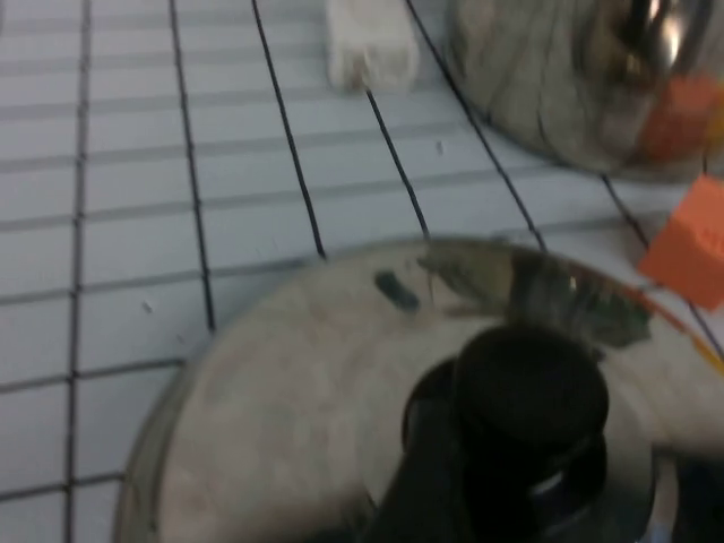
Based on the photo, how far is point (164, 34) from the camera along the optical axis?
394 mm

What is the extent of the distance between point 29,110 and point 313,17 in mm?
175

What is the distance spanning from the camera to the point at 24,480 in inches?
8.28

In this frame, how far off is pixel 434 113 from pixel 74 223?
0.187 metres

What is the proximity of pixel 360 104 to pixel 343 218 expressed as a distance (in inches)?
3.54

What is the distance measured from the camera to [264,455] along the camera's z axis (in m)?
0.188

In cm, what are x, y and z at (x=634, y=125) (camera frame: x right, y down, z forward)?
(12.2, -6.9, 30.3)

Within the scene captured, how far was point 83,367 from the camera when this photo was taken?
24.0 centimetres

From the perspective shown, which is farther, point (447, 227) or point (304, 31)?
point (304, 31)

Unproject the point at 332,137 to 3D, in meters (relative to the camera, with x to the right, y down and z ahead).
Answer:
(-0.013, -0.072, 0.341)

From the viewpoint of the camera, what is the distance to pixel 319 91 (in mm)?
367

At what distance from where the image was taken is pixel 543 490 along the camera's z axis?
0.161 meters

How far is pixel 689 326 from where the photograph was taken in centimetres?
27.3

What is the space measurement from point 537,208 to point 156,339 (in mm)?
178

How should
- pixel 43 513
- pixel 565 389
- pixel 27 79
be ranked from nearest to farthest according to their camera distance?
pixel 565 389
pixel 43 513
pixel 27 79

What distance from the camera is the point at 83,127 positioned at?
331 mm

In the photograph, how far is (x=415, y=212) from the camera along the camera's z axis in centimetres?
30.7

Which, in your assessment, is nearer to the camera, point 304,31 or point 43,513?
point 43,513

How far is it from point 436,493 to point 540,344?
9.1cm

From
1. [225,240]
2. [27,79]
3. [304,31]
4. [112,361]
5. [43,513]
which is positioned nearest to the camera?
[43,513]

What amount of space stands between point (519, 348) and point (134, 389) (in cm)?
13.7

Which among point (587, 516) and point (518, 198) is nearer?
point (587, 516)

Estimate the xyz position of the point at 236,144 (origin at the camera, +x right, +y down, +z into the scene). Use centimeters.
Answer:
(-5.8, -6.6, 33.1)
